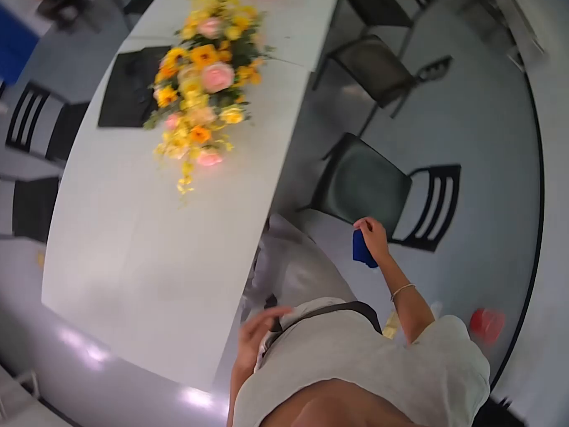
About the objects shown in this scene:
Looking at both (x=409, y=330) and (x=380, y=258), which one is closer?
(x=409, y=330)

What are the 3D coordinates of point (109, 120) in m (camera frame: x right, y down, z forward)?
(-0.586, -0.328, 0.684)

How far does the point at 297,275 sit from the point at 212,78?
57.9cm

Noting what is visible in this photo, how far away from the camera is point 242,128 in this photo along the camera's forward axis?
0.731 metres

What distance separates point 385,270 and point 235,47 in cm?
69.3

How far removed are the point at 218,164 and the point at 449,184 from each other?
85.6 centimetres

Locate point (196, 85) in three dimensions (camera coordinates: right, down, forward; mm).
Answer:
(-215, -333, 575)

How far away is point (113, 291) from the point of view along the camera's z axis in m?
0.748

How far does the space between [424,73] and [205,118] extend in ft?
3.579

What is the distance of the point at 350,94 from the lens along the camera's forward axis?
5.511 ft

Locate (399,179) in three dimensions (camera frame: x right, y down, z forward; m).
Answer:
(0.543, -0.160, 1.114)

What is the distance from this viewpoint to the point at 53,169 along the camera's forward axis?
3.300ft

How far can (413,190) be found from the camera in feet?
3.495

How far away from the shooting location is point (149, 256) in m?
0.729

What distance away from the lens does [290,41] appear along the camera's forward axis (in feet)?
2.453

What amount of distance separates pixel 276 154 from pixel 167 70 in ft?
1.387

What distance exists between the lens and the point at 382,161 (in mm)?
1113

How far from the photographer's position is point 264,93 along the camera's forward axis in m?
0.726

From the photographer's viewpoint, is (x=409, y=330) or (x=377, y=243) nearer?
(x=409, y=330)

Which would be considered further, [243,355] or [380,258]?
[380,258]

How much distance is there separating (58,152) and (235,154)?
45.93 inches
